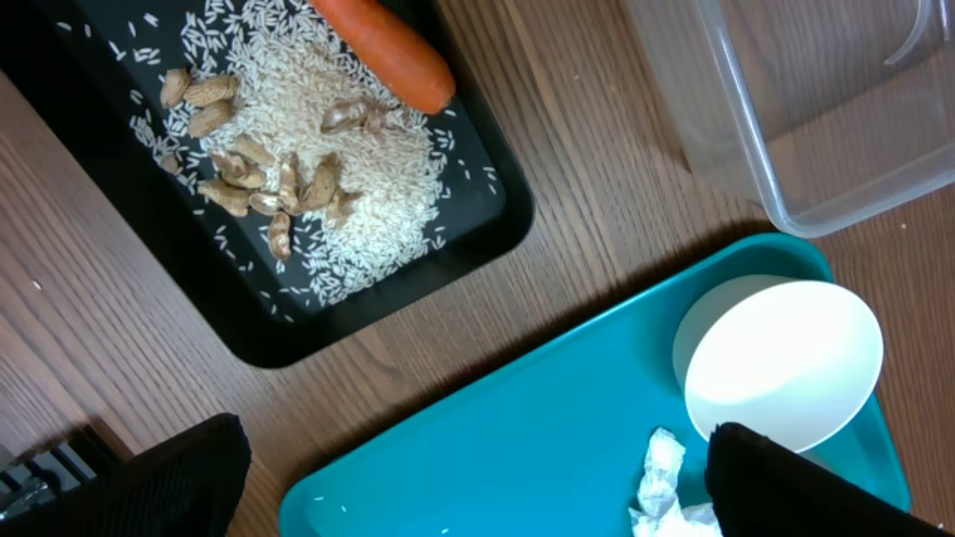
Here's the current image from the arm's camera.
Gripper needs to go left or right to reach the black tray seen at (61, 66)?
left
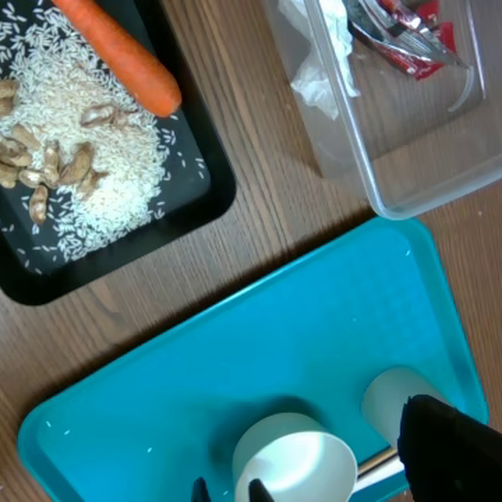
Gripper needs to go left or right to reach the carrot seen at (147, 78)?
left
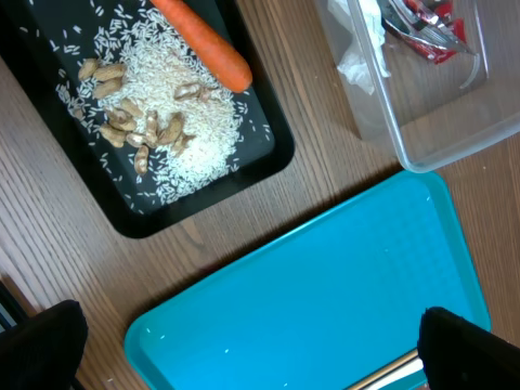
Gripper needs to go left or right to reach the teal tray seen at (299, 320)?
right
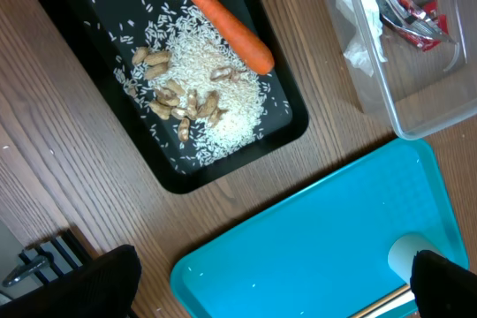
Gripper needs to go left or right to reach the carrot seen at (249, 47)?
left
